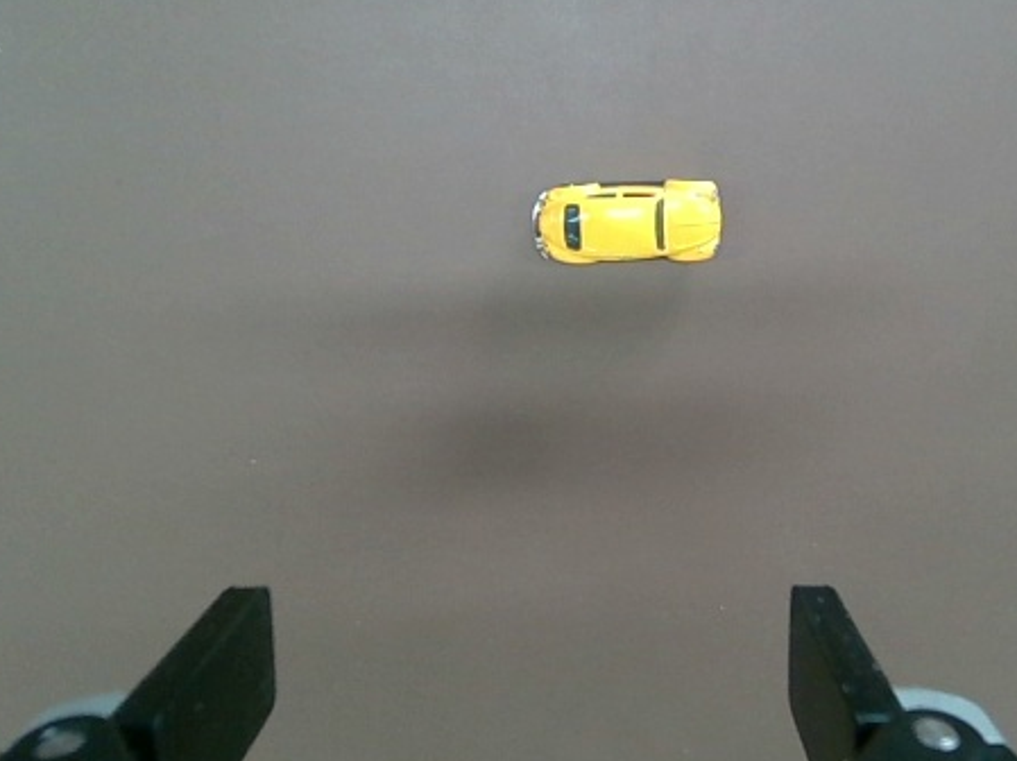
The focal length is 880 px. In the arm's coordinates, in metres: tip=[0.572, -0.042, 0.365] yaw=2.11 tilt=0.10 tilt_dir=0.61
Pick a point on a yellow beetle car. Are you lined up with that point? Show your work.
Yellow beetle car: at (585, 223)
Going straight down, the gripper lands at: (566, 262)
Error right in the picture ≈ 0.011 m
Error up in the picture ≈ 0.024 m
Picture right, in the arm's axes = (cos(yaw), sin(yaw)) = (cos(2.11), sin(2.11)) = (-0.513, 0.858)
Picture up, in the arm's axes = (-sin(yaw), cos(yaw)) = (-0.858, -0.513)
Move = error right × picture right + error up × picture up = 0.011 × (-0.513, 0.858) + 0.024 × (-0.858, -0.513) = (-0.026, -0.003) m
Target = tip + move = (0.572, -0.042) + (-0.026, -0.003) = (0.546, -0.045) m
Distance to move = √((-0.026)² + (-0.003)²) = 0.026 m
Lined up (within 0.02 m)? 0.026 ≥ 0.02, so no
